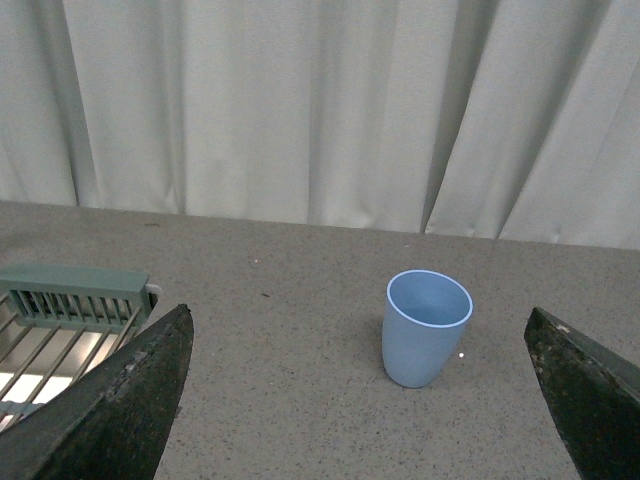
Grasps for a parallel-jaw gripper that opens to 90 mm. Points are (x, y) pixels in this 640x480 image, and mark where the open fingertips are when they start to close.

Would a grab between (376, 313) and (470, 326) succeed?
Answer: Yes

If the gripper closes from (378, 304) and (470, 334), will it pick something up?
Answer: Yes

